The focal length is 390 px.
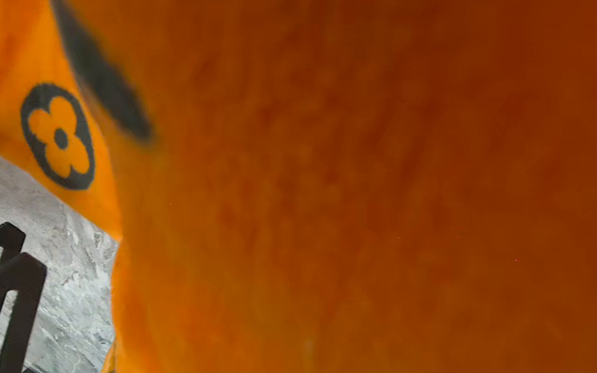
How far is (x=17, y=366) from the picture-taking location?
15.8cm

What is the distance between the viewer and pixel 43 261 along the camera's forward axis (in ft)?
1.039

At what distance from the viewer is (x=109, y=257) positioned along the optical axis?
0.256 metres

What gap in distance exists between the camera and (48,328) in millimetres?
386

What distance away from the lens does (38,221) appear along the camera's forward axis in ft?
0.942

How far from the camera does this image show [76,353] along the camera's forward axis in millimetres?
374
